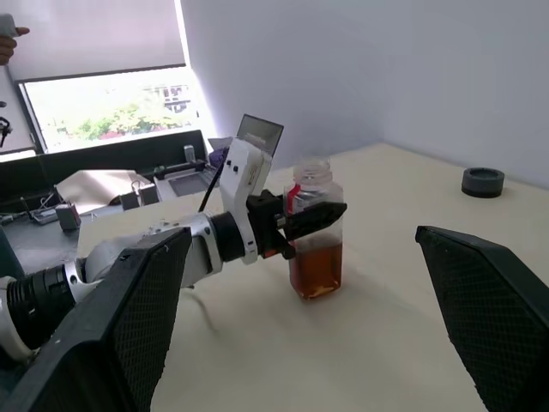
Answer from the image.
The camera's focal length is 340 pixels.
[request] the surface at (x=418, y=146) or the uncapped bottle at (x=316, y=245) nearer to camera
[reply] the uncapped bottle at (x=316, y=245)
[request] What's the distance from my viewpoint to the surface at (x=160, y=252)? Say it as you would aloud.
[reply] eight centimetres
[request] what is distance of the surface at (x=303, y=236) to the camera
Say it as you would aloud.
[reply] thirty-three centimetres
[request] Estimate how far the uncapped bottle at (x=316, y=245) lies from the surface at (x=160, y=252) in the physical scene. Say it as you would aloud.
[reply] twenty-eight centimetres
